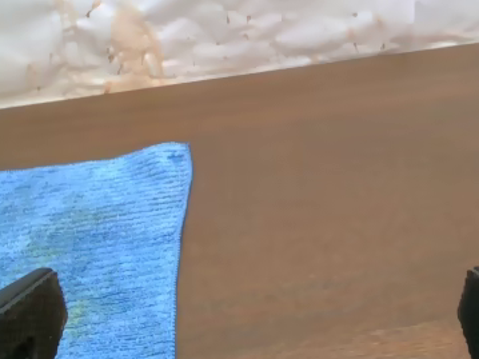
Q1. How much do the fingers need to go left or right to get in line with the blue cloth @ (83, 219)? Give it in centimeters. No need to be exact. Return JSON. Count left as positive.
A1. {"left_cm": 17}

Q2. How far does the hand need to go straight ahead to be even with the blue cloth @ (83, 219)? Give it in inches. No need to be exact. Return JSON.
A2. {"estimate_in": 9}

